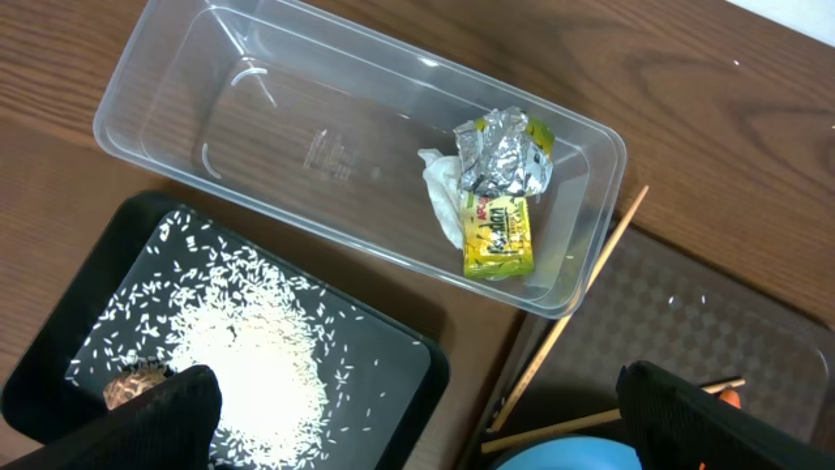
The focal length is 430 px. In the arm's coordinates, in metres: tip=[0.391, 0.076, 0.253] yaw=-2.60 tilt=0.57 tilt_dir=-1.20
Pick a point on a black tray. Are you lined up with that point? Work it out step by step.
Black tray: pixel (47, 406)
Where the gripper would land: (384, 310)
Offset right in the image ≈ -0.249 m
Offset up in the image ≈ -0.072 m
Image right, in the arm's axes = (cos(yaw), sin(yaw)) = (cos(-2.60), sin(-2.60)) = (-0.857, -0.516)
Image up, in the arm's axes = (-sin(yaw), cos(yaw)) = (0.516, -0.857)
Move = offset right * image right + offset up * image up = -0.249 * (-0.857, -0.516) + (-0.072) * (0.516, -0.857) = (0.176, 0.190) m
New position = tip + move = (0.391, 0.076) + (0.176, 0.190) = (0.567, 0.266) m
Distance to move = sqrt(0.176^2 + 0.190^2) = 0.259 m
Lined up (within 0.02 m)? 0.259 >= 0.02, so no
